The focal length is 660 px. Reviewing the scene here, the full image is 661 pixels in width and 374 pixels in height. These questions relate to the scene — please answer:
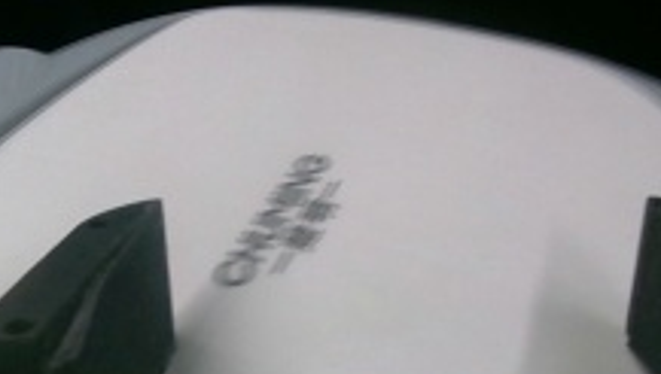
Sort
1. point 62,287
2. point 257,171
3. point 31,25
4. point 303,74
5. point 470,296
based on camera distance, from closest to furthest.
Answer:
point 62,287 < point 470,296 < point 257,171 < point 303,74 < point 31,25

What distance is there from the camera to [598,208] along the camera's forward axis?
12.7cm

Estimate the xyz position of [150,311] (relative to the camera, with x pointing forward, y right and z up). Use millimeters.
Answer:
(88, -24, -17)

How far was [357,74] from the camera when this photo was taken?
169 mm

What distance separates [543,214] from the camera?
0.435 ft

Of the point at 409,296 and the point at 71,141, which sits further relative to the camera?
the point at 71,141

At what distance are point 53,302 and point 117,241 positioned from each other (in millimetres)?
14

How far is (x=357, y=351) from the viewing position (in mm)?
111

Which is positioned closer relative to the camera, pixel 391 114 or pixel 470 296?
pixel 470 296

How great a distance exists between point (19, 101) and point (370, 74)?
87mm

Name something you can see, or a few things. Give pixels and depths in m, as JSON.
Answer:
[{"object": "lid", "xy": [348, 110], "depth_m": 0.158}]

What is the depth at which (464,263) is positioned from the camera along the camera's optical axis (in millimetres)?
124

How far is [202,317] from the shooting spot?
0.101m

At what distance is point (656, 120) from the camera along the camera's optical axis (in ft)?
0.504

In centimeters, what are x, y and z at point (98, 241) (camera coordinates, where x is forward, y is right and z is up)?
(8.3, -2.9, -0.7)

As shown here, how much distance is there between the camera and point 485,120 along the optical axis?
0.155 meters

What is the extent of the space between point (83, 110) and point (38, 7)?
1.452 meters

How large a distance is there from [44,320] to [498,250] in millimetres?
85
